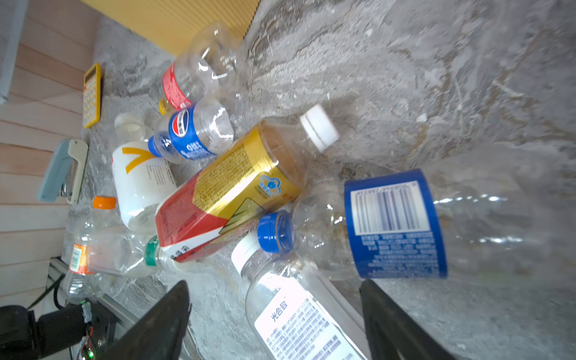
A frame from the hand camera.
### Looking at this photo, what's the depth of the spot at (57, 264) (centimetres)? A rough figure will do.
about 54 cm

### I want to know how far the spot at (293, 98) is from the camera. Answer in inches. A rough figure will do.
about 8 in

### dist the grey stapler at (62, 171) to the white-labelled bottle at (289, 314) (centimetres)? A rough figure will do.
about 61 cm

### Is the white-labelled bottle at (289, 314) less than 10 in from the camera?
yes

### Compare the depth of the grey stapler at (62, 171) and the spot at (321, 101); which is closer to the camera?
the spot at (321, 101)

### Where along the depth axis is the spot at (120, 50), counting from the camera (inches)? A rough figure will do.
about 19 in

